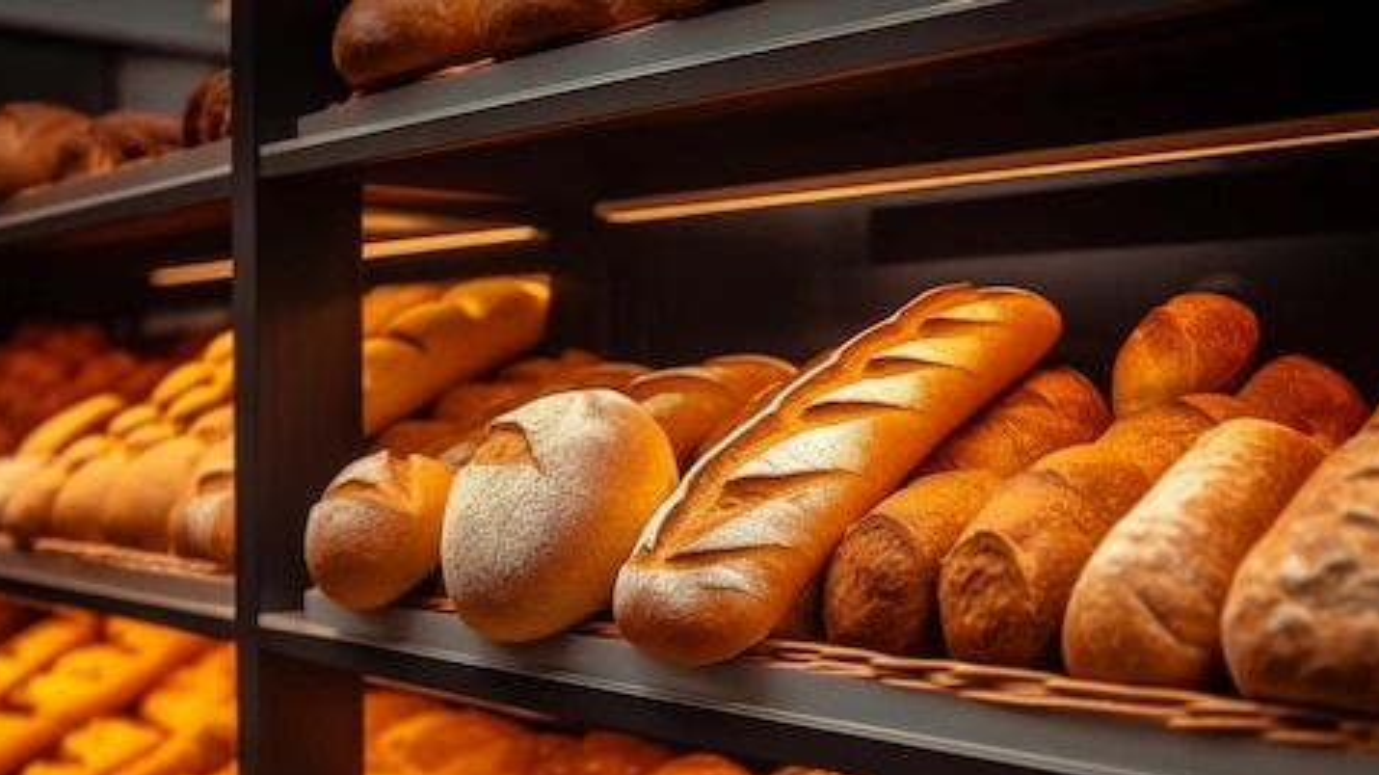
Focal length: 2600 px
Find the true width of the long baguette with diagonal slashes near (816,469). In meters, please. ~0.088 m
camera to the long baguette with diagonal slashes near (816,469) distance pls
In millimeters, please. ~1579 mm
